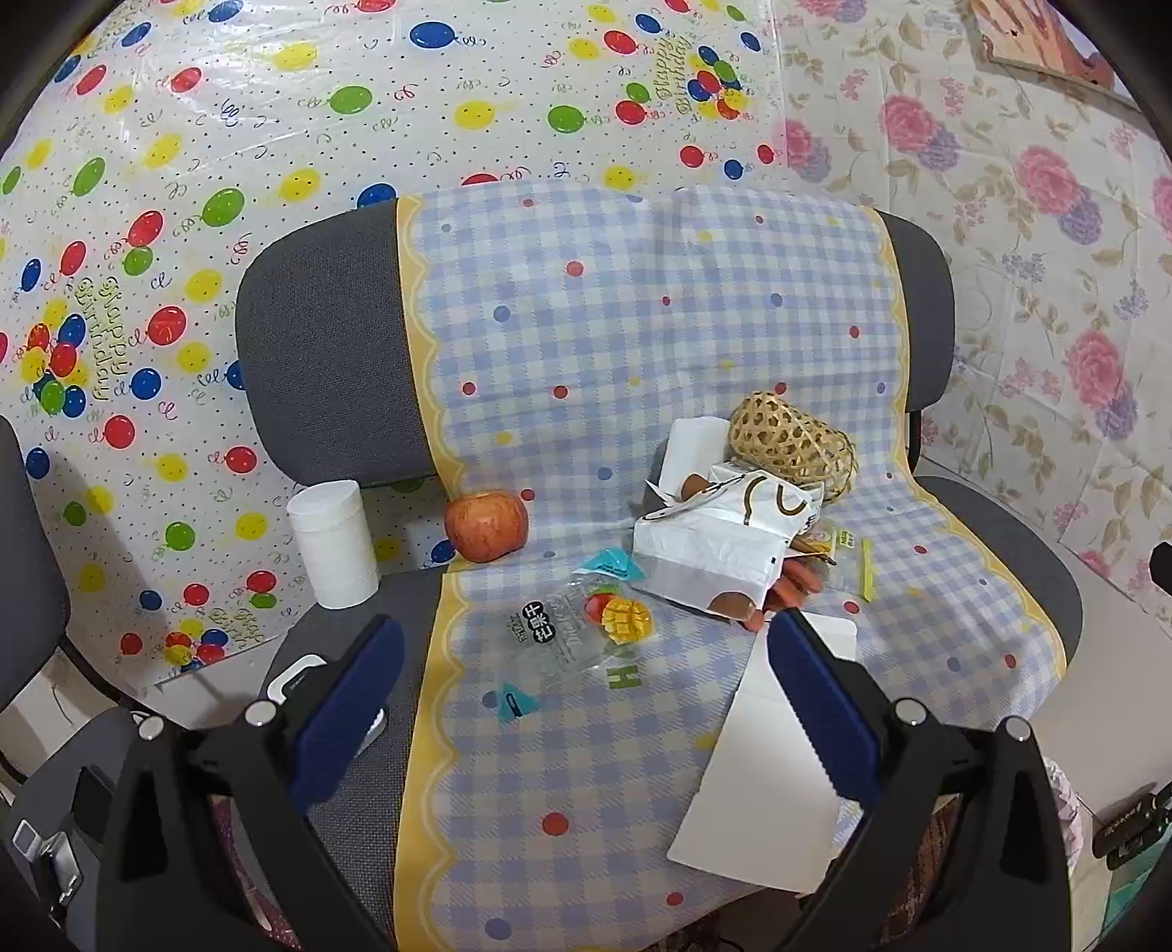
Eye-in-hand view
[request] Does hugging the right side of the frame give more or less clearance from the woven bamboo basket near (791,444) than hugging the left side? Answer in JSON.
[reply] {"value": "less"}
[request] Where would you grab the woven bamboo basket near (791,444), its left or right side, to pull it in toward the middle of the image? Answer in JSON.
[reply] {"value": "left"}
